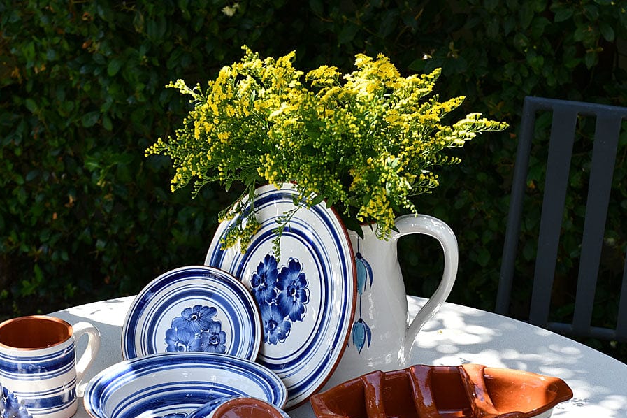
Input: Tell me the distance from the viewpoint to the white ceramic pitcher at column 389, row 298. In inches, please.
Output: 66.9 inches.
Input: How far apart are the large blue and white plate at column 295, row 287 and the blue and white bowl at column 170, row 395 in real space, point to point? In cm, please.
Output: 20.0 centimetres.
